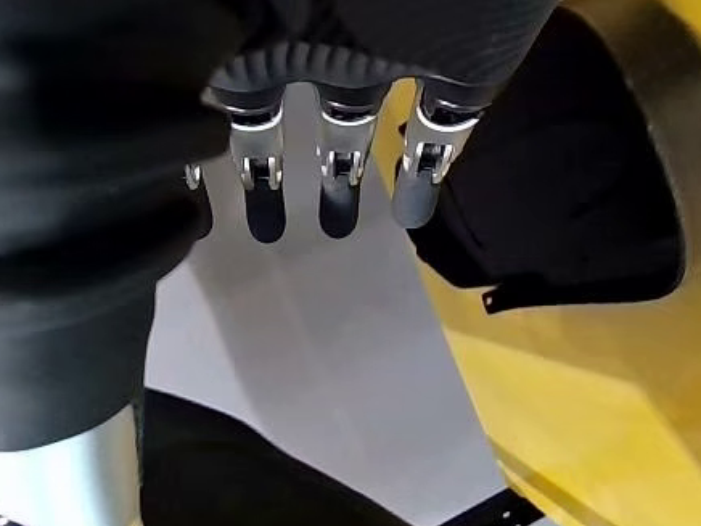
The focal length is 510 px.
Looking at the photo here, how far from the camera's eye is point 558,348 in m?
0.417

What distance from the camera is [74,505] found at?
66 millimetres

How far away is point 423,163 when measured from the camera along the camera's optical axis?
16.1 cm

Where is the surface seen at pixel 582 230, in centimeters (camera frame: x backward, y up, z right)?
(-30.9, 1.8, 13.4)

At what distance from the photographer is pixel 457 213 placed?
438 mm

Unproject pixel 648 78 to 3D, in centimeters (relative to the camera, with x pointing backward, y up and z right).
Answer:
(-20.9, 7.0, 11.3)

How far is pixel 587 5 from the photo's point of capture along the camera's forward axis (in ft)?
0.780

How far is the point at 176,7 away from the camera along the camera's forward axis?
0.049 metres

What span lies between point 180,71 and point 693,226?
0.220 meters

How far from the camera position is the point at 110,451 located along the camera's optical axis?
66 millimetres

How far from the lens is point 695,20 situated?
22.1 centimetres

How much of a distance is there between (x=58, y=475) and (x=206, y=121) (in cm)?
4.9

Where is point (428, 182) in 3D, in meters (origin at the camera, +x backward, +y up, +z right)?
(-0.168, 0.026, 0.025)

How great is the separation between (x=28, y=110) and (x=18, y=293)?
18 millimetres

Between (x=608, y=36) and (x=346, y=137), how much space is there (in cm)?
13.2

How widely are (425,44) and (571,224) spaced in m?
0.261

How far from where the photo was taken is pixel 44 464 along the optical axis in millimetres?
61
